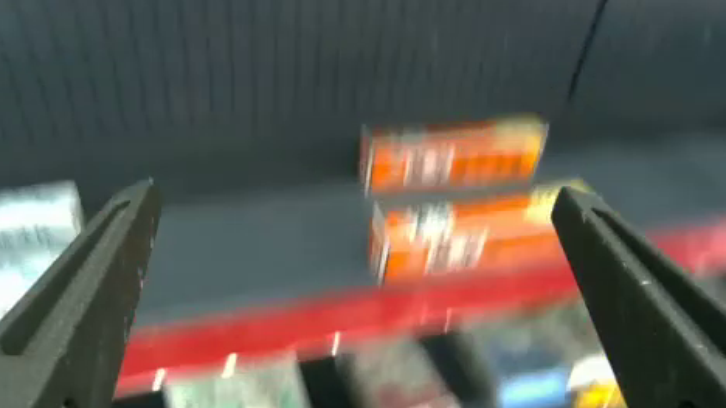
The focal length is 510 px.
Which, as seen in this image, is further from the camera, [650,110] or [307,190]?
[650,110]

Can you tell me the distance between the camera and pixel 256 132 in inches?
22.55

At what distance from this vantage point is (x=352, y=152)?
557mm

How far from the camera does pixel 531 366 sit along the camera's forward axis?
2.614 ft

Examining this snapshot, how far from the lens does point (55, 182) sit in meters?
0.46

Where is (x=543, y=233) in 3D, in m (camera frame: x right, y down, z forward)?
(0.148, 0.025, 0.430)

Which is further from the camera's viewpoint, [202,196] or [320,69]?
[320,69]

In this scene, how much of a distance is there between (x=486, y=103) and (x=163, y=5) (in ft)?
1.36

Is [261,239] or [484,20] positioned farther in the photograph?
[484,20]

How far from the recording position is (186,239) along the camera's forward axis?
416mm

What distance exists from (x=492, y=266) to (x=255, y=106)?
0.33m

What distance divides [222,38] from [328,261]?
0.932 feet

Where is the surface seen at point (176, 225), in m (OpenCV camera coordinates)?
(-0.162, 0.019, 0.430)

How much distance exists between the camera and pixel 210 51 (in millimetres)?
540

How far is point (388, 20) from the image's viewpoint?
0.60m

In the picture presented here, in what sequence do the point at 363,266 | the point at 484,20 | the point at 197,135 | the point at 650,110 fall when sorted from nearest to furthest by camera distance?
1. the point at 363,266
2. the point at 197,135
3. the point at 484,20
4. the point at 650,110

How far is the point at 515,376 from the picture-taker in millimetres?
780

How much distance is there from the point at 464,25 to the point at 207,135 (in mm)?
336

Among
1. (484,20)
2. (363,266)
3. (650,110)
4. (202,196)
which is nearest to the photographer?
(363,266)

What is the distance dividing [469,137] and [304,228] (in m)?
0.19

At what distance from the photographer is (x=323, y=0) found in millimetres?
558

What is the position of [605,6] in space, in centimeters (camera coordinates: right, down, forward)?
(31.4, -25.5, 69.6)

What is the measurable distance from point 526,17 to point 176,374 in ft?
1.91
